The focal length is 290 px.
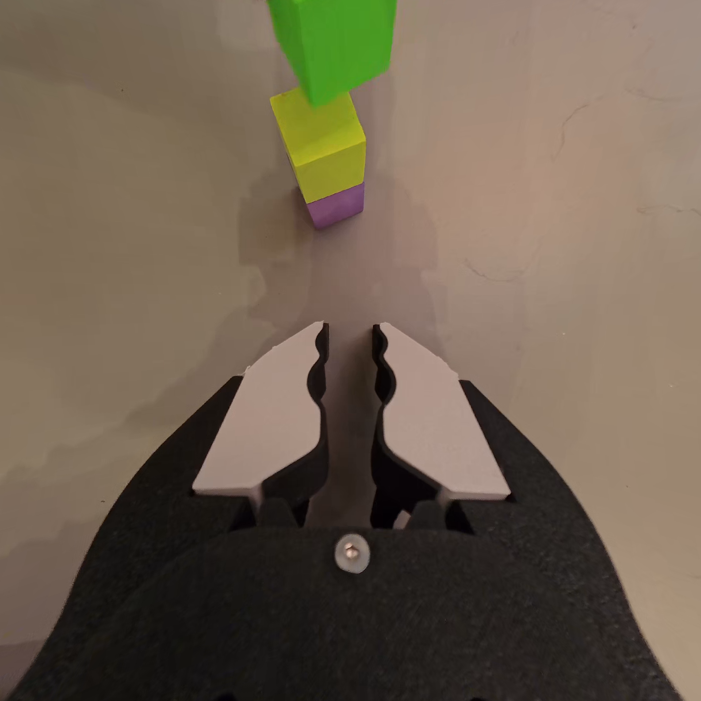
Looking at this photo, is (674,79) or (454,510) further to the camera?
(674,79)

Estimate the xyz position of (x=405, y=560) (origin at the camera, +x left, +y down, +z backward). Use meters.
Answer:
(-0.009, 0.035, -0.049)

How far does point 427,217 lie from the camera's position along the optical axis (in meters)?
0.15

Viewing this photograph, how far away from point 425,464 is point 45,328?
19.2cm

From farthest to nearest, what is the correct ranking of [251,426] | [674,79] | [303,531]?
[674,79] → [251,426] → [303,531]

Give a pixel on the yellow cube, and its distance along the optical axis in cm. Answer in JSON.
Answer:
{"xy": [322, 148], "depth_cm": 9.8}

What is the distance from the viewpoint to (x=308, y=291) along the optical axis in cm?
14.8

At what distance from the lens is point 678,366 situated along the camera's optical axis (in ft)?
0.48

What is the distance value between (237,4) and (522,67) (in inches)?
5.81

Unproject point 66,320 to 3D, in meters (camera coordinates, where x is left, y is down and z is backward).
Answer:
(0.142, -0.015, -0.148)

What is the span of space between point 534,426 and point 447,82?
17.8cm

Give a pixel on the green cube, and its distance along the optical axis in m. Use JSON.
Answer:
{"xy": [333, 45], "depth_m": 0.072}

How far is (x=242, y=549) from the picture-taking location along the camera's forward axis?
49 mm

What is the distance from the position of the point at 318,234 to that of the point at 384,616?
145 millimetres

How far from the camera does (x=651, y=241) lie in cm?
14.6

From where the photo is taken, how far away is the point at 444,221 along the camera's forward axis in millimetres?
148

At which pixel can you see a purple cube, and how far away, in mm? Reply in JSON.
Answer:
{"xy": [337, 206], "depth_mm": 134}

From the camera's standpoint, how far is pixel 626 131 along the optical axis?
5.78 inches

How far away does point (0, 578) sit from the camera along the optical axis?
5.72 inches

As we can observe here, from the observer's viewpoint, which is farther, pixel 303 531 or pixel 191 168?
pixel 191 168
